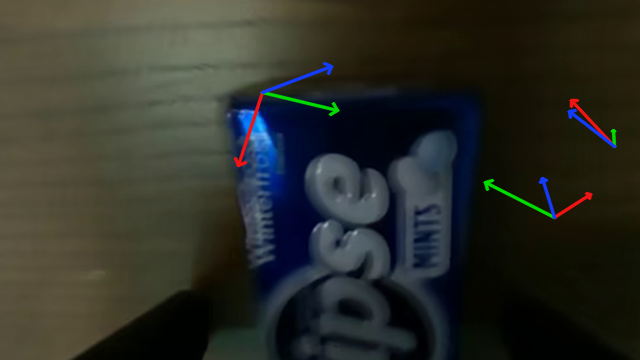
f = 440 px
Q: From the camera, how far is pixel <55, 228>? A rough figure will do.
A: 10 centimeters.
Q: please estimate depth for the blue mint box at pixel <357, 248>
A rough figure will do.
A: 7 centimeters.
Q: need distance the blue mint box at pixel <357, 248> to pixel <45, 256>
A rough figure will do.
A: 7 centimeters.
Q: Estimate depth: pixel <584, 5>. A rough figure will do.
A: 7 centimeters.
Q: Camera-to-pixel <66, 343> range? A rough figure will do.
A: 11 centimeters.
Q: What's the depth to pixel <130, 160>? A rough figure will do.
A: 9 centimeters.
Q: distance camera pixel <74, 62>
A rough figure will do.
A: 9 centimeters.
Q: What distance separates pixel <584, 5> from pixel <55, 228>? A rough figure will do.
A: 11 centimeters.
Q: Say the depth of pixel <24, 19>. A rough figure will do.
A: 8 centimeters.
